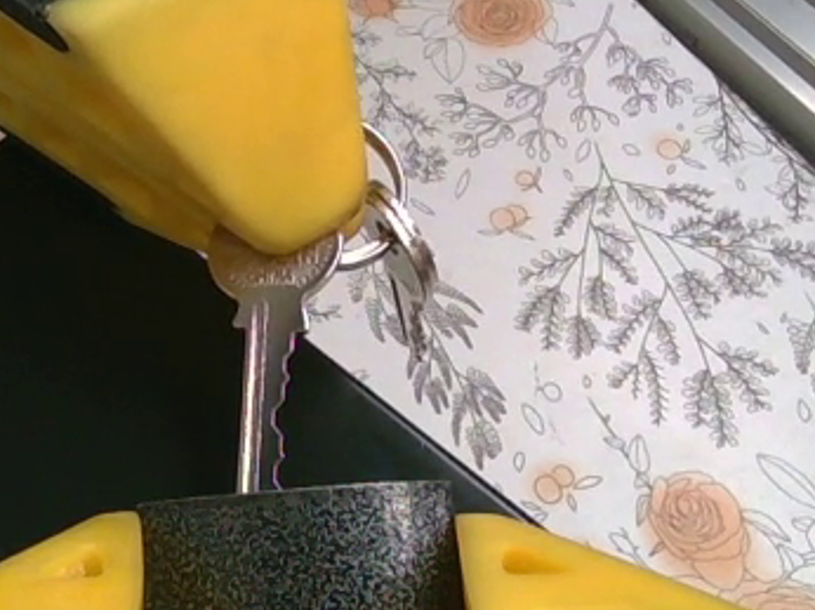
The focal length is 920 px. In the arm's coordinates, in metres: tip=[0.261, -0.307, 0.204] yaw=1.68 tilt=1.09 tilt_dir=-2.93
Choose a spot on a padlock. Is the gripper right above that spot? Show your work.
Padlock: at (293, 601)
Spot straight below the gripper: (305, 563)
Error right in the image ≈ 0.000 m
Error up in the image ≈ -0.006 m
Image right, in the arm's axes = (cos(yaw), sin(yaw)) = (cos(1.68), sin(1.68)) = (-0.109, 0.994)
Image up, in the arm's axes = (-sin(yaw), cos(yaw)) = (-0.994, -0.109)
Move = error right * image right + error up * image up = 0.000 * (-0.109, 0.994) + (-0.006) * (-0.994, -0.109) = (0.006, 0.001) m
Goal = tip + move = (0.261, -0.307) + (0.006, 0.001) = (0.267, -0.306) m
Distance to move = sqrt(0.006^2 + 0.001^2) = 0.006 m
Lined up (within 0.02 m)? 0.006 < 0.02, so yes
